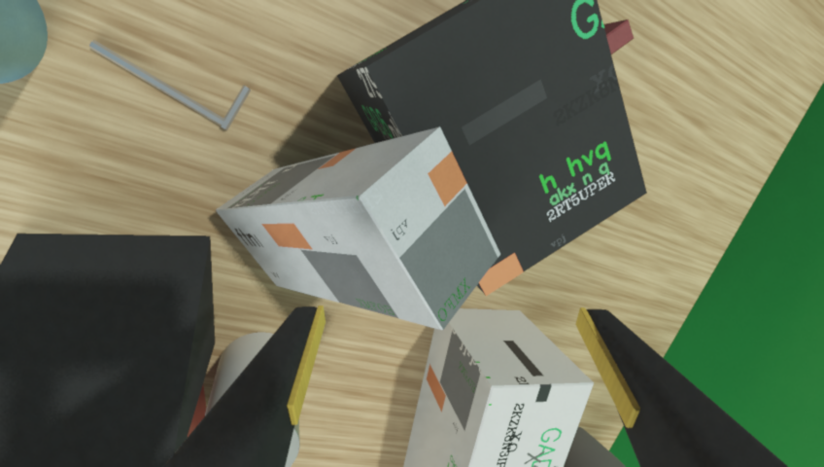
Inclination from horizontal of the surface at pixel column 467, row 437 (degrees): 90
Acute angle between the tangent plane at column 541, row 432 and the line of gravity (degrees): 90
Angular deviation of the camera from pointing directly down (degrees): 25
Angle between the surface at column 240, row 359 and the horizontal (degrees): 90
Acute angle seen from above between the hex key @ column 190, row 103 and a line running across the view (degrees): 36
